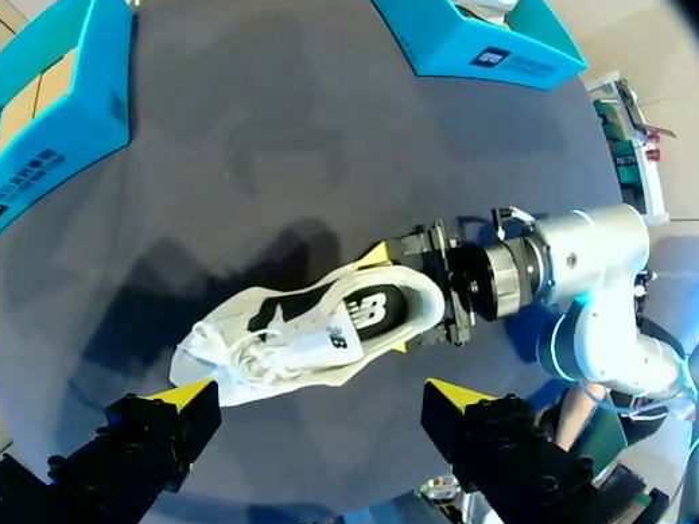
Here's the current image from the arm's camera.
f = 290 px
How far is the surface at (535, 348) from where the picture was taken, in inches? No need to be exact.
16

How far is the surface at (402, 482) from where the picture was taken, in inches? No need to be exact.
14

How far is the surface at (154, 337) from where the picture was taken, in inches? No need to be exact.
11

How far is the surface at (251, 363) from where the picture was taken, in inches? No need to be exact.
9

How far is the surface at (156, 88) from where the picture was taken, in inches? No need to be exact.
10

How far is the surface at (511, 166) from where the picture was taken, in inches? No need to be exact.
16

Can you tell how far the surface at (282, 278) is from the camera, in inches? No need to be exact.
12

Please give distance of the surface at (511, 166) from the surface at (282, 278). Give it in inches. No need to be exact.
15

